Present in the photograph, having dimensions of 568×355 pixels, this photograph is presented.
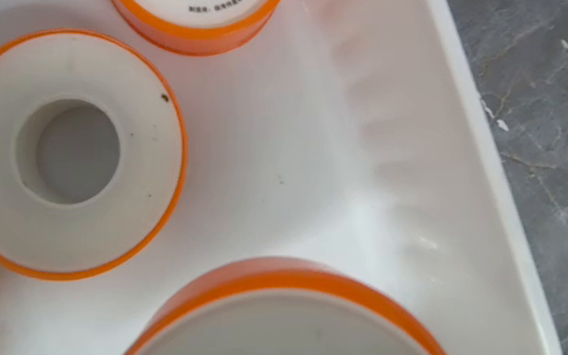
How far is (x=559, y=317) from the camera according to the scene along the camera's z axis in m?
0.220

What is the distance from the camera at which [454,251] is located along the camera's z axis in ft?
0.522

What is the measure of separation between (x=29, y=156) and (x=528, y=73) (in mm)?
204

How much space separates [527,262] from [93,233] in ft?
0.409

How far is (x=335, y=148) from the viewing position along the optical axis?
0.191 m

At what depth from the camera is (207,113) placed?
18.0 centimetres

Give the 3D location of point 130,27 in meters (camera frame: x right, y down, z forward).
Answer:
(-0.056, -0.052, 0.171)

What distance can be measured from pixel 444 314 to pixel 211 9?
0.127 meters

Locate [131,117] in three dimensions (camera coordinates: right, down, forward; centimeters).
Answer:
(-4.8, -1.8, 15.0)

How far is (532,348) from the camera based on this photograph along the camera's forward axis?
0.457ft

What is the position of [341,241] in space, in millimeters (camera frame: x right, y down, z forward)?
(22, 22, 193)

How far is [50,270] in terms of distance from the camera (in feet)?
0.481

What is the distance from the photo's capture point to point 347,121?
0.187 metres

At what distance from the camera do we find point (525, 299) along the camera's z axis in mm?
137

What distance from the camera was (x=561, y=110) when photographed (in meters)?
0.218

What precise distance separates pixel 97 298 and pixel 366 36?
12.6 centimetres

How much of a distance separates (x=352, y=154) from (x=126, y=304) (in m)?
0.097

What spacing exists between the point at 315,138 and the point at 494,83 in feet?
0.283
